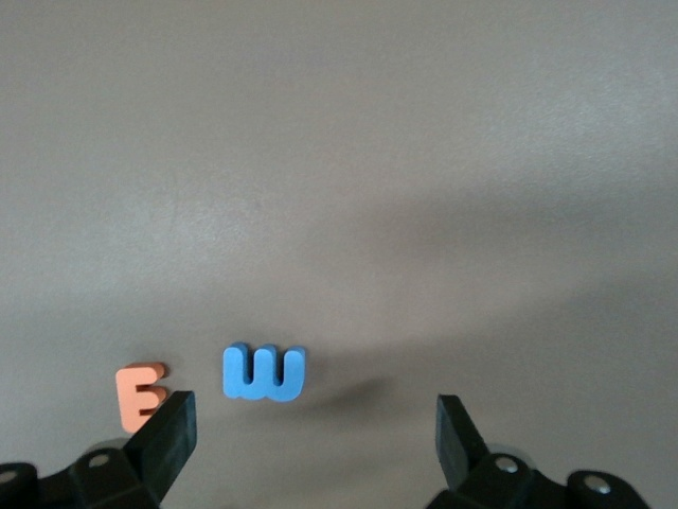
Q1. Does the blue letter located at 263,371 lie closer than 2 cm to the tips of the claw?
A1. no

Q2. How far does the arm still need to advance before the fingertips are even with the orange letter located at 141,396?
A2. about 2.7 cm

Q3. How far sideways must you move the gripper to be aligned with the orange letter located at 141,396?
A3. left by 8.4 cm

